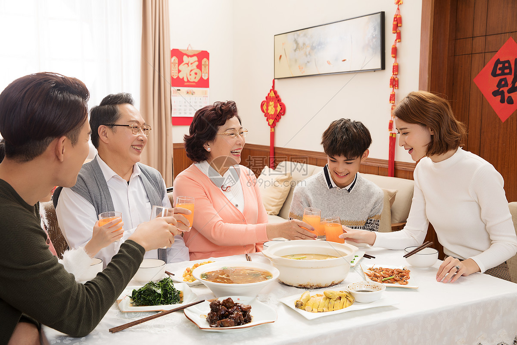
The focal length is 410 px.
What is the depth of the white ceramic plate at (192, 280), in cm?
147.5
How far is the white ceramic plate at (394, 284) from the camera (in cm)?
141.6
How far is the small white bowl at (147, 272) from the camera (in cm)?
133.0
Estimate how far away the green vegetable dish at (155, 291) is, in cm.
119.4
